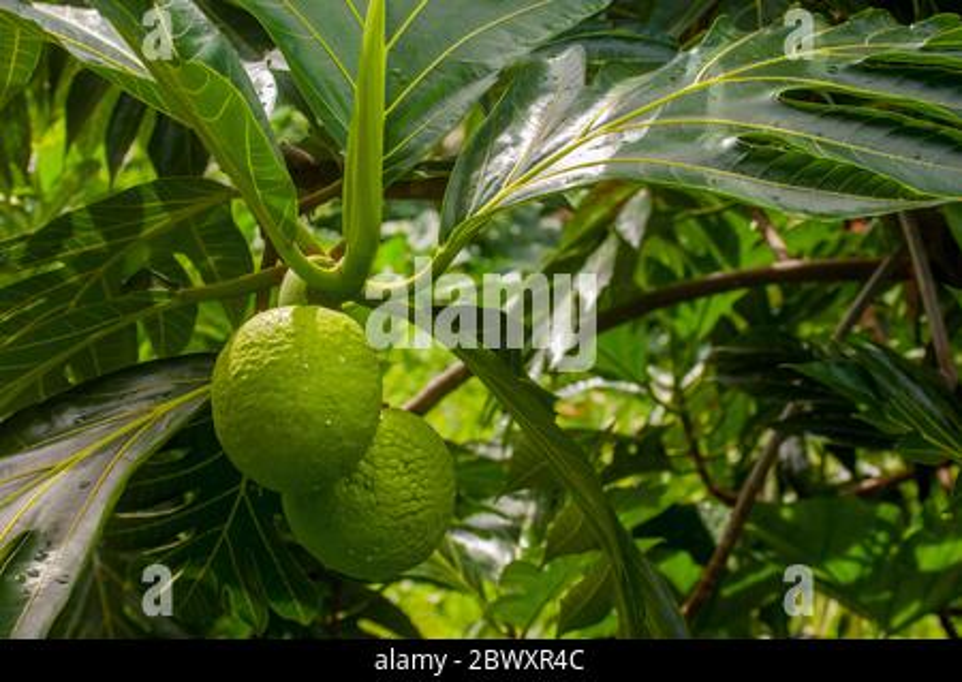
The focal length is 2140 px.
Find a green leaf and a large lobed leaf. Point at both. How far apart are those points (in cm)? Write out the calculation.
Green leaf: at (586, 497), depth: about 158.2 cm
Large lobed leaf: at (210, 537), depth: about 179.1 cm
Difference across the image: about 30.9 cm
Depth difference = 179.1 - 158.2 = 20.9 cm
Total distance = sqrt(difference across the image^2 + depth difference^2) = sqrt(30.9^2 + 20.9^2) = 37.3 cm
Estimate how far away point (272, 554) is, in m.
1.806
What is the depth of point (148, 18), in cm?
137.9
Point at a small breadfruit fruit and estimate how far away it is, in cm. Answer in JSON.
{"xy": [296, 398], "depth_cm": 137.7}
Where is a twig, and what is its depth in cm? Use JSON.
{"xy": [768, 465], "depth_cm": 199.5}
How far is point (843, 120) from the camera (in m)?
1.454
